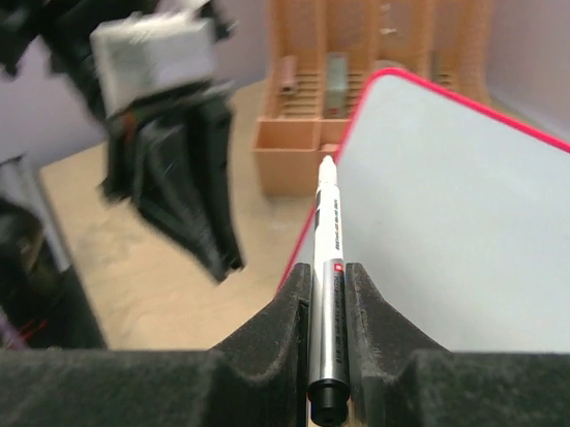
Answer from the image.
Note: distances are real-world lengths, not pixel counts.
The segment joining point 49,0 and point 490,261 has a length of 34.7 centimetres.
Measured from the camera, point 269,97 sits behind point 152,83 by 46.9 centimetres.
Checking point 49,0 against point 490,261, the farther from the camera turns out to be point 490,261.
